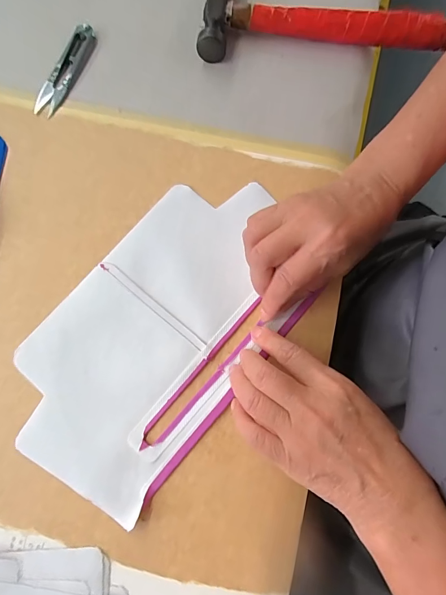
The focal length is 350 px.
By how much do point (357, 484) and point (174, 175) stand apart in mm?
286

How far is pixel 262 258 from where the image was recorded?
266 mm

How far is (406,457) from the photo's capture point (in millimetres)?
223

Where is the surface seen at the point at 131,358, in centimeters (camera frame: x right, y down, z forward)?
(-7.7, 5.1, 29.5)

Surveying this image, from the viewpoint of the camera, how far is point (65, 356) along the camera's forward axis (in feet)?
0.967

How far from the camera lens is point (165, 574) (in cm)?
26.6

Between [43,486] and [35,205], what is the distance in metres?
0.240

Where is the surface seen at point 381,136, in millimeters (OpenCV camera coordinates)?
(130, -133, 289)

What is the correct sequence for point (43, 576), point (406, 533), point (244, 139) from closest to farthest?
point (406, 533) → point (43, 576) → point (244, 139)

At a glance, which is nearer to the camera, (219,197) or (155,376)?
(155,376)

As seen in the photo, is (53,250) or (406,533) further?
(53,250)

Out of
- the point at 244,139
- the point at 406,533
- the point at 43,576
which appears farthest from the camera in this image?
the point at 244,139

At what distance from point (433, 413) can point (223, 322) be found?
163 millimetres

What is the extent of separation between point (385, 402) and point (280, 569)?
0.490 feet

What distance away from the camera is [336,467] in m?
0.223

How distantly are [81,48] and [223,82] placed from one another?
14.6 centimetres

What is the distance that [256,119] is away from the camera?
35.7 centimetres

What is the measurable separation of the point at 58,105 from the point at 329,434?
1.231ft

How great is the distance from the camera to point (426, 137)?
0.883ft

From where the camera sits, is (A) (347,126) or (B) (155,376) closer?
(B) (155,376)

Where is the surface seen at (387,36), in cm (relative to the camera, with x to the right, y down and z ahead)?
(15.8, -25.1, 33.8)

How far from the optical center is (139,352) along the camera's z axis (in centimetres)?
29.7

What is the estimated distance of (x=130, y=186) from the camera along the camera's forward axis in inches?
12.75
